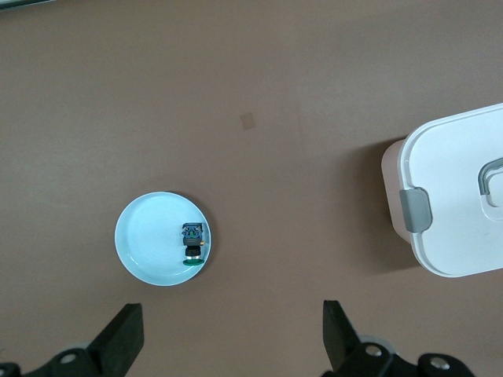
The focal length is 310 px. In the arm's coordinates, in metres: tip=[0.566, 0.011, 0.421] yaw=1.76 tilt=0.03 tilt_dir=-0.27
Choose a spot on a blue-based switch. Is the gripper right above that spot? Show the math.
Blue-based switch: pixel (194, 242)
Spot straight below the gripper: (251, 198)
Offset right in the picture ≈ -0.108 m
Offset up in the picture ≈ -0.074 m
Picture right, in the arm's axes = (cos(yaw), sin(yaw)) = (cos(1.76), sin(1.76)) = (-0.188, 0.982)
Picture up, in the arm's axes = (-sin(yaw), cos(yaw)) = (-0.982, -0.188)
Move = offset right × picture right + offset up × picture up = -0.108 × (-0.188, 0.982) + (-0.074) × (-0.982, -0.188) = (0.093, -0.092) m
Goal = tip + move = (0.566, 0.011) + (0.093, -0.092) = (0.659, -0.081) m
Distance to move = √(0.093² + (-0.092)²) = 0.131 m
Lined up (within 0.02 m)? 0.131 ≥ 0.02, so no
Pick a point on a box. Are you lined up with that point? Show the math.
Box: pixel (455, 203)
Spot straight below the gripper: (251, 198)
Offset right in the picture ≈ 0.294 m
Offset up in the picture ≈ 0.008 m
Picture right, in the arm's axes = (cos(yaw), sin(yaw)) = (cos(1.76), sin(1.76)) = (-0.188, 0.982)
Picture up, in the arm's axes = (-sin(yaw), cos(yaw)) = (-0.982, -0.188)
Move = offset right × picture right + offset up × picture up = 0.294 × (-0.188, 0.982) + 0.008 × (-0.982, -0.188) = (-0.063, 0.287) m
Goal = tip + move = (0.566, 0.011) + (-0.063, 0.287) = (0.503, 0.298) m
Distance to move = √((-0.063)² + 0.287²) = 0.294 m
Lined up (within 0.02 m)? 0.294 ≥ 0.02, so no
